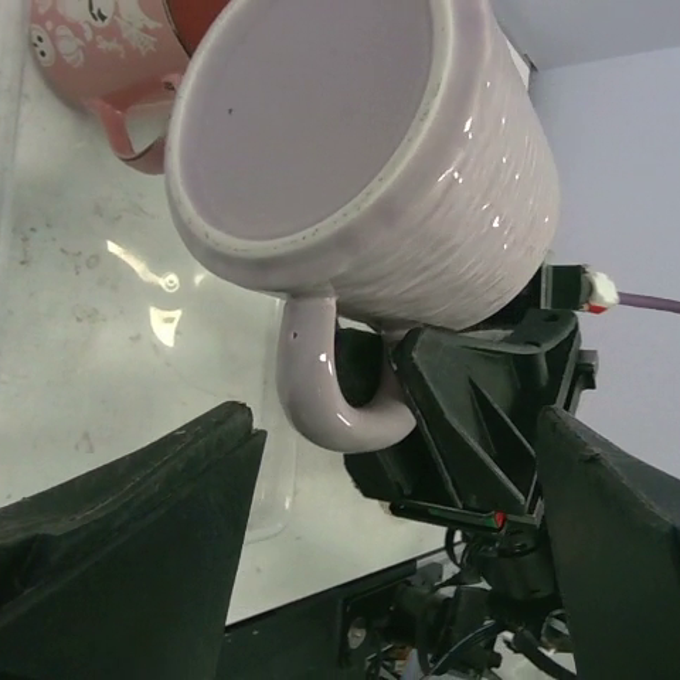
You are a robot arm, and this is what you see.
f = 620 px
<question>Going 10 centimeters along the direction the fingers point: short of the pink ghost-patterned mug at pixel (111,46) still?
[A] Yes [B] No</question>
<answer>A</answer>
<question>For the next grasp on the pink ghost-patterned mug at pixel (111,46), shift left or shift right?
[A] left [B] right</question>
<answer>A</answer>
